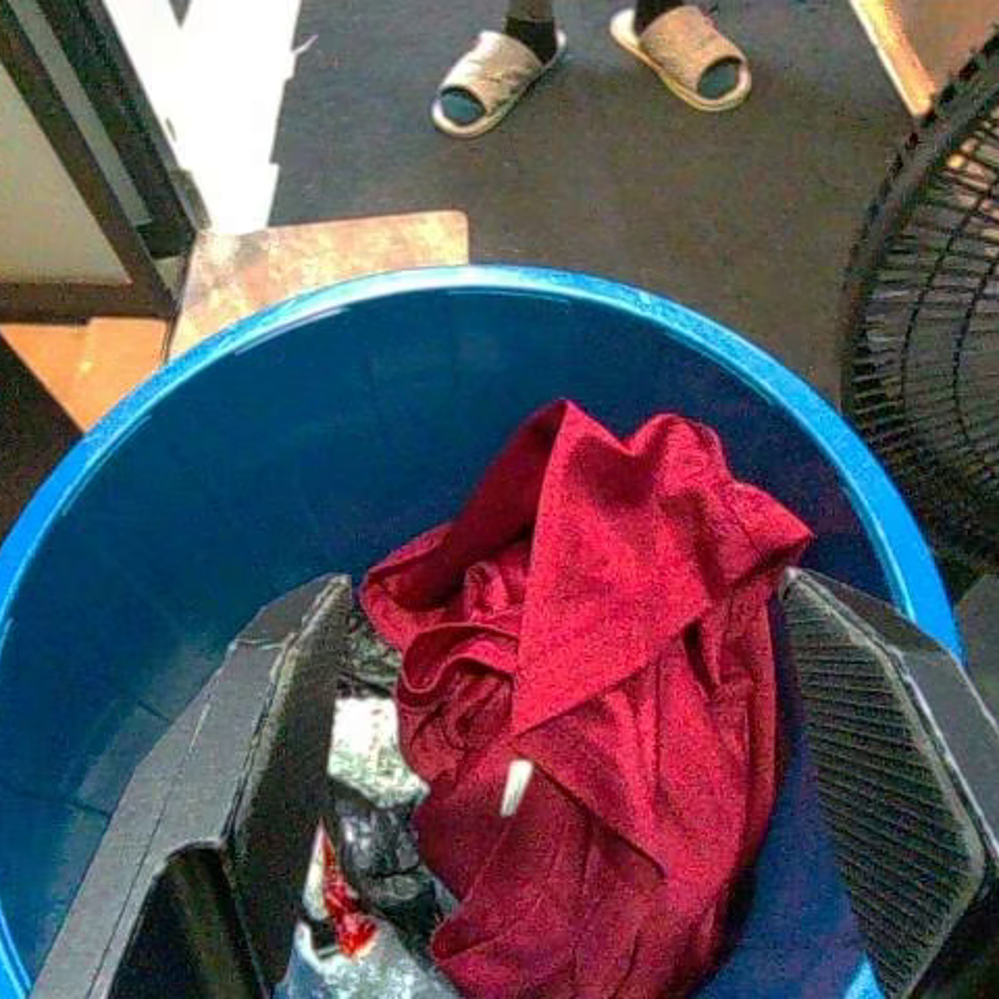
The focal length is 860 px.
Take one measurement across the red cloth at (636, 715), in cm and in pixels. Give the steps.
True span: about 15.0 cm
Edges: (400, 683), (775, 734)
Apparent span = sqrt((775 - 400)^2 + (734 - 683)^2) = 378 px
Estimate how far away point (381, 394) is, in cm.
37.8
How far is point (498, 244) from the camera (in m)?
1.119
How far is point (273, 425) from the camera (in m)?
0.365
